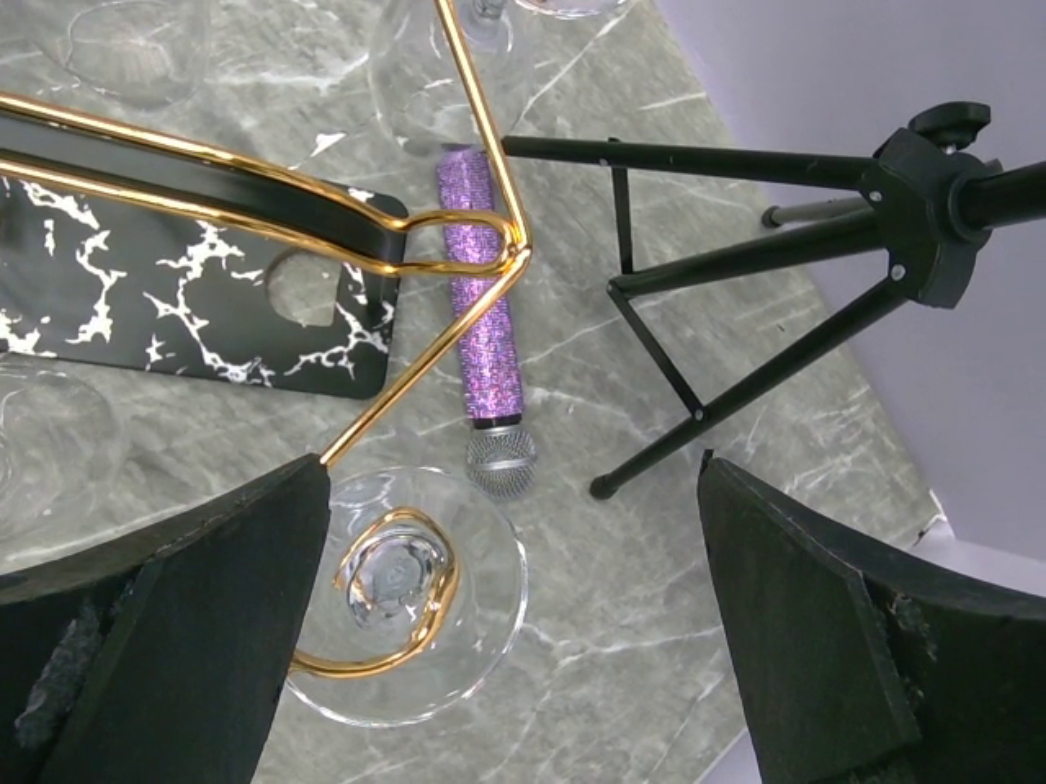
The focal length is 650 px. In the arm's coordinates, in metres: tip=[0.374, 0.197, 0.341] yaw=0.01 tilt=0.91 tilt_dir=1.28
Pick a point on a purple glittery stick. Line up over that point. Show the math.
Purple glittery stick: at (484, 350)
Where the gripper would land: (372, 407)
Error right in the image ≈ 0.073 m
Error up in the image ≈ 0.039 m
Image right, in the arm's axes = (cos(yaw), sin(yaw)) = (cos(0.01), sin(0.01)) = (1.000, 0.010)
Image up, in the arm's axes = (-sin(yaw), cos(yaw)) = (-0.010, 1.000)
Move = error right · image right + error up · image up = 0.073 · (1.000, 0.010) + 0.039 · (-0.010, 1.000) = (0.073, 0.040) m
New position = tip + move = (0.374, 0.197) + (0.073, 0.040) = (0.447, 0.237) m
Distance to move = √(0.073² + 0.040²) = 0.083 m
Lined up to begin with (within 0.02 m)? 0.083 ≥ 0.02, so no
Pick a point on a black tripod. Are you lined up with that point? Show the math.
Black tripod: at (932, 203)
Where the gripper would land: (372, 407)
Error right in the image ≈ 0.171 m
Error up in the image ≈ 0.084 m
Image right, in the arm's axes = (cos(yaw), sin(yaw)) = (cos(0.01), sin(0.01)) = (1.000, 0.010)
Image up, in the arm's axes = (-sin(yaw), cos(yaw)) = (-0.010, 1.000)
Move = error right · image right + error up · image up = 0.171 · (1.000, 0.010) + 0.084 · (-0.010, 1.000) = (0.170, 0.086) m
New position = tip + move = (0.374, 0.197) + (0.170, 0.086) = (0.544, 0.283) m
Distance to move = √(0.170² + 0.086²) = 0.191 m
Lined up (within 0.02 m)? 0.191 ≥ 0.02, so no
